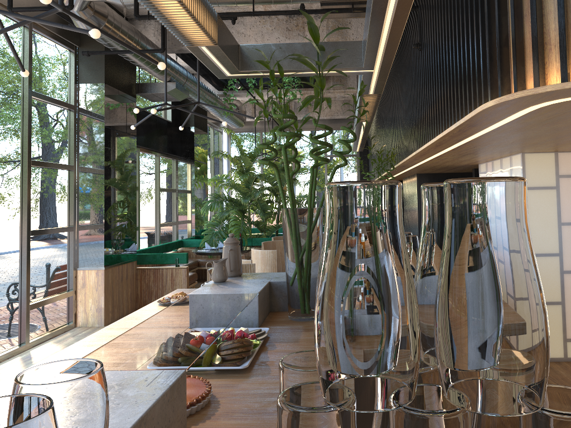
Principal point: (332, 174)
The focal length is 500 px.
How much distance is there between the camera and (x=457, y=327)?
443mm

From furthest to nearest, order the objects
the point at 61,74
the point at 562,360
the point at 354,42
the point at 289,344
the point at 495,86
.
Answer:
the point at 61,74 → the point at 562,360 → the point at 354,42 → the point at 495,86 → the point at 289,344

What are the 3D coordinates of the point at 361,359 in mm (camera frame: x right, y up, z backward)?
(26, -164, -439)

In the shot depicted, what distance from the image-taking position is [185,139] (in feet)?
35.2

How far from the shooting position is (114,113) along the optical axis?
7.03m

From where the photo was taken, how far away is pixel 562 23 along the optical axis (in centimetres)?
203

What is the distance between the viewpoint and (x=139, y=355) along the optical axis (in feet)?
4.33

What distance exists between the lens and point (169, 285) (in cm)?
759

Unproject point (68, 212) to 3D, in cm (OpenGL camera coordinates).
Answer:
(-352, -51, -660)

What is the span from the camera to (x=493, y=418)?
1.81 ft

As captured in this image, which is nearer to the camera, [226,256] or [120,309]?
[226,256]

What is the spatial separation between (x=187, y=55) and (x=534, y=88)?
7071mm

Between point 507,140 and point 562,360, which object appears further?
point 562,360

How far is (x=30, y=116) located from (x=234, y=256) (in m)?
4.41

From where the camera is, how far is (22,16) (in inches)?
122

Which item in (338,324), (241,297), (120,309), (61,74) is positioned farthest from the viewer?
(120,309)

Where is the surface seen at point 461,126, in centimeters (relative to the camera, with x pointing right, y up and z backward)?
(77, 29, -296)

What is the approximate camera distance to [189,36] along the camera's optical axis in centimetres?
211

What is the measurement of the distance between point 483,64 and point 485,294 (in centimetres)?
228

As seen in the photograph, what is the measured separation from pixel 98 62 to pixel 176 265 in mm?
3167

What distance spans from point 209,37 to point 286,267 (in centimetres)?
108

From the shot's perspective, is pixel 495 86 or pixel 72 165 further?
pixel 72 165

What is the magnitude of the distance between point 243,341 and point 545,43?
173 cm
